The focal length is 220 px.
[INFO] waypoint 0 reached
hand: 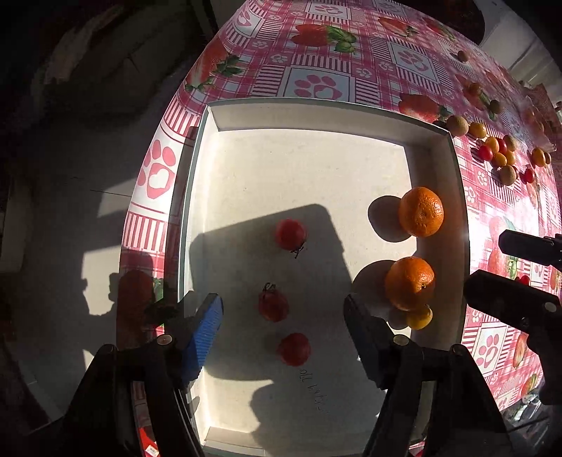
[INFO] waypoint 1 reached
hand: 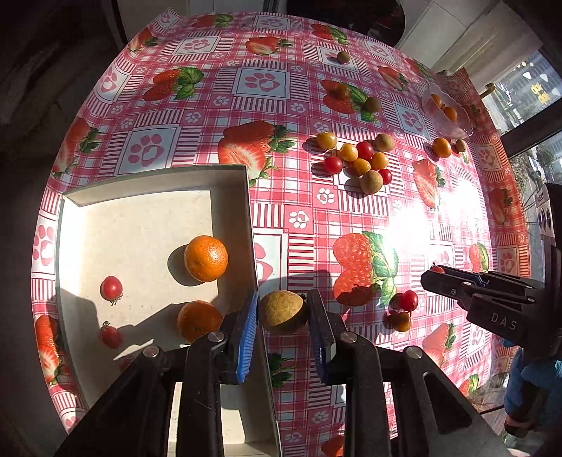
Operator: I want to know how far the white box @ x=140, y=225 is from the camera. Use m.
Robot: 0.182m.
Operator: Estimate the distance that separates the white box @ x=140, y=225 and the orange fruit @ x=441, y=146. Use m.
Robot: 0.426m.
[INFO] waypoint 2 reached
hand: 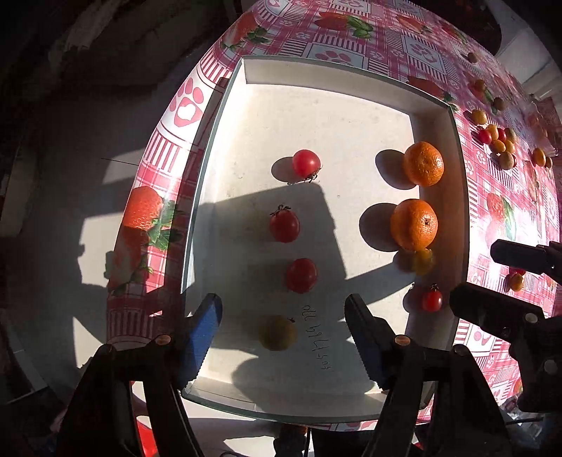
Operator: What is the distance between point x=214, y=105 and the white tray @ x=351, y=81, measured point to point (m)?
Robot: 0.131m.
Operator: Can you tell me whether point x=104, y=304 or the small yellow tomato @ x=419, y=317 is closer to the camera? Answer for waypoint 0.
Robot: The small yellow tomato @ x=419, y=317.
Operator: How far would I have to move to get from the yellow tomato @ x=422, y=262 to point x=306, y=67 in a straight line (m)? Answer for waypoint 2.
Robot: 0.193m.
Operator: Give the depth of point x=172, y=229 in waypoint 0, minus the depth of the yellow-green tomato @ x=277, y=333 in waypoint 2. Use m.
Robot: 0.025m.
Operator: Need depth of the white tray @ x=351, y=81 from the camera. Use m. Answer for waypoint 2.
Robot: 0.156m.
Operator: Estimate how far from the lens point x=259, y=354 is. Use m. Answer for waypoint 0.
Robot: 0.152m.
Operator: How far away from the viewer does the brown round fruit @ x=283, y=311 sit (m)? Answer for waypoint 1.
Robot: 0.106m.
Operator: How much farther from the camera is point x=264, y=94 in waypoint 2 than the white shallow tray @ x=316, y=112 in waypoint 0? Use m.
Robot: 0.024m.
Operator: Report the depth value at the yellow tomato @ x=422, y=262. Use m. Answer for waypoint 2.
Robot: 0.144m.
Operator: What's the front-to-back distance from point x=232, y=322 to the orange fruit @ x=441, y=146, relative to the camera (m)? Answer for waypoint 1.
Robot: 0.161m.
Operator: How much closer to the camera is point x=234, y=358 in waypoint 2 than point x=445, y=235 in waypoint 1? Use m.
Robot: 0.093m.
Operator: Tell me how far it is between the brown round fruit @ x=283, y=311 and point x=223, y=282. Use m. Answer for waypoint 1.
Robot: 0.099m.
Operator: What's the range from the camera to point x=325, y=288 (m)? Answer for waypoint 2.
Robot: 0.159m.
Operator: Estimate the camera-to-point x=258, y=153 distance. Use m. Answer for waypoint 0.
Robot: 0.169m.
